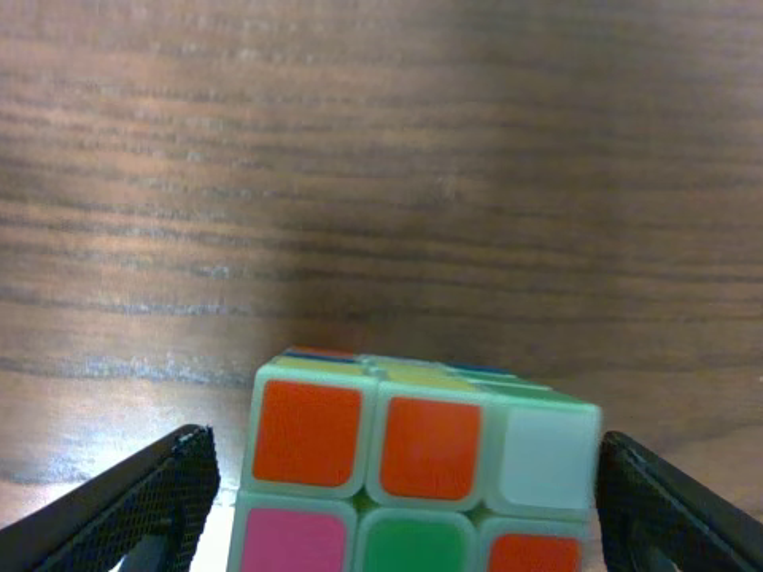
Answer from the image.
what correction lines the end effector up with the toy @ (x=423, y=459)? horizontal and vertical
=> Correction is 0.4 cm right and 1.4 cm up.
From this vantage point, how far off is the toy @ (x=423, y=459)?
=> Close to 7.9 cm.
